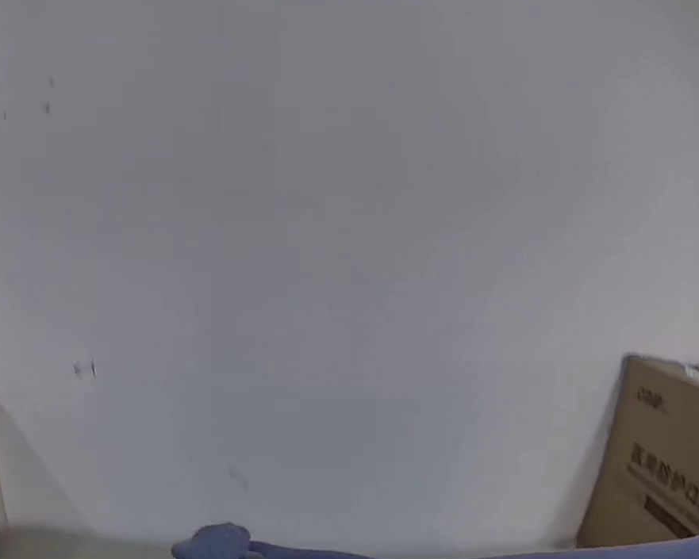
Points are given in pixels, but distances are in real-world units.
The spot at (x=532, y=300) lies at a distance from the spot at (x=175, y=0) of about 0.95 metres.
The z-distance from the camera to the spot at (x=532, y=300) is 0.95 metres.
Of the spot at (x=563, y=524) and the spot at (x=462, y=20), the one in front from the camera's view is the spot at (x=462, y=20).
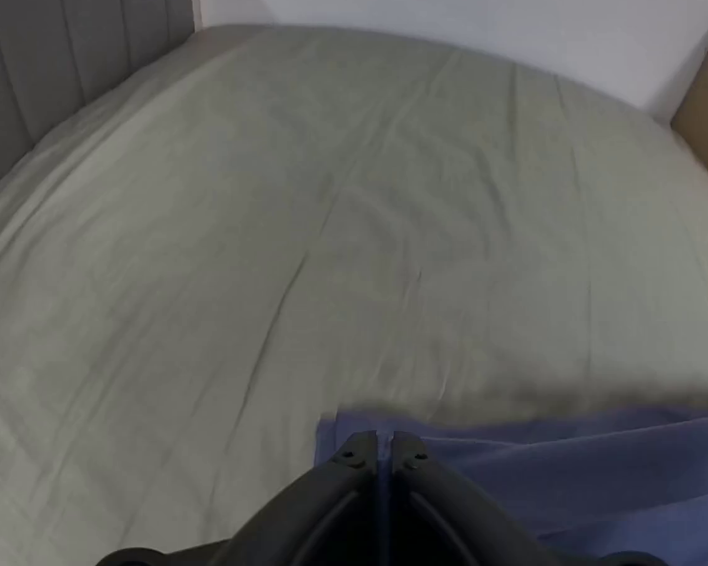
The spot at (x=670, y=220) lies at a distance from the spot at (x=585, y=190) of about 0.17 metres.
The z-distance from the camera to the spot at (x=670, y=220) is 0.39 metres.
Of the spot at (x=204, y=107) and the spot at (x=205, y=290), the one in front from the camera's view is the spot at (x=205, y=290).
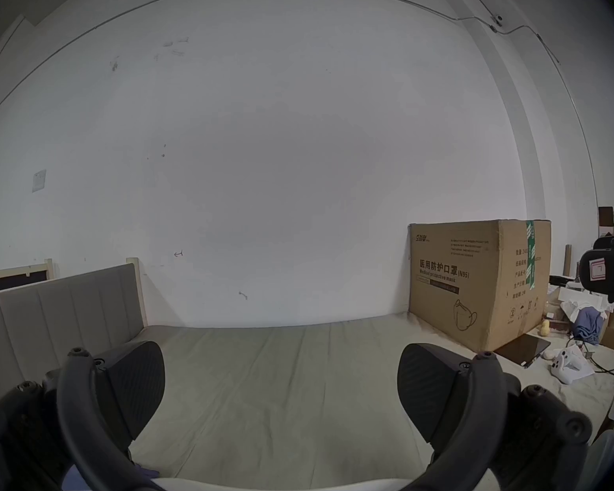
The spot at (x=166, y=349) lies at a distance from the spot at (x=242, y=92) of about 1.35 metres.
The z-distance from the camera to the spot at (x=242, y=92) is 1.01 metres.
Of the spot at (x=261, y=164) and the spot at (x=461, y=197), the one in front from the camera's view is the spot at (x=261, y=164).
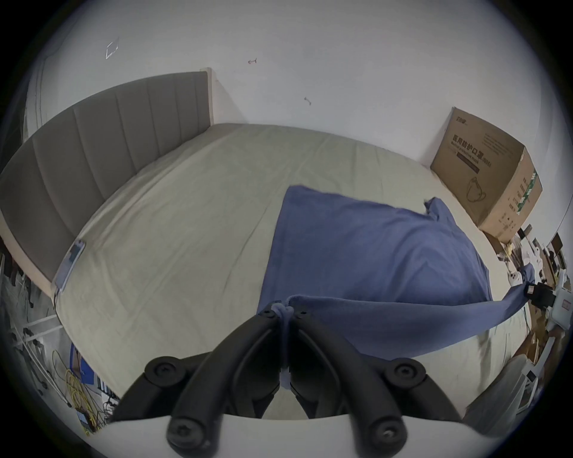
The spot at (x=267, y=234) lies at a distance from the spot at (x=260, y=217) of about 0.05 metres.
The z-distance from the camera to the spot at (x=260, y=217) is 0.33 metres.
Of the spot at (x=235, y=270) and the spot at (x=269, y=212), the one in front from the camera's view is the spot at (x=235, y=270).
